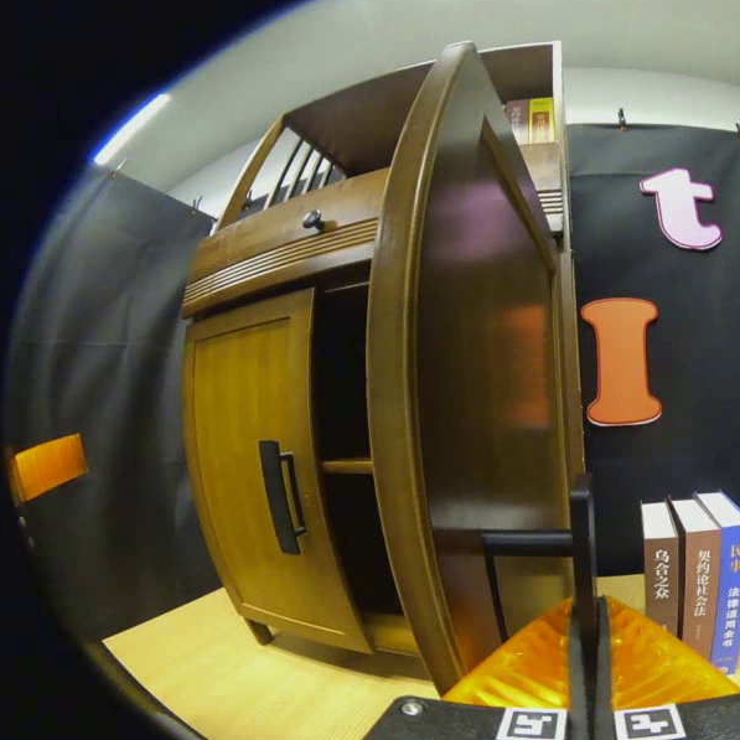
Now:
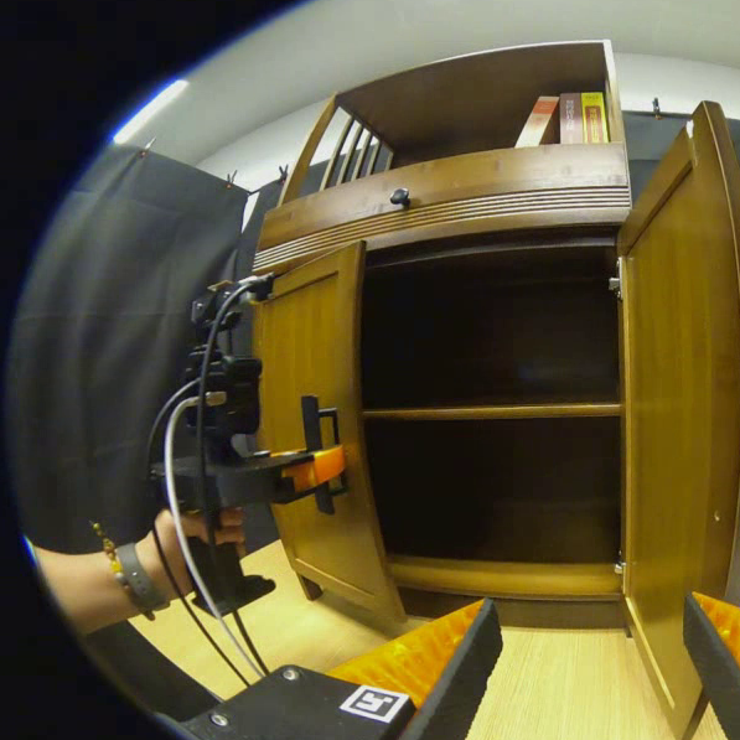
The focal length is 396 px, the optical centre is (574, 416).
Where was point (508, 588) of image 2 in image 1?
hidden
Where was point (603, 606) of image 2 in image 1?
hidden
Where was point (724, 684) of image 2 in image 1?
on the gripper
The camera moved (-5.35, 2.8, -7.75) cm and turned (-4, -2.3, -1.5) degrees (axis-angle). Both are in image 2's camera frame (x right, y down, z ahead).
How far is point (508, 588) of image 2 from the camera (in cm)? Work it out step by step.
In image 1: hidden, so can't triangulate
Depth ≈ 53.2 cm
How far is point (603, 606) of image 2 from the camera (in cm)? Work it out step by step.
In image 1: hidden, so can't triangulate
Depth ≈ 60.2 cm
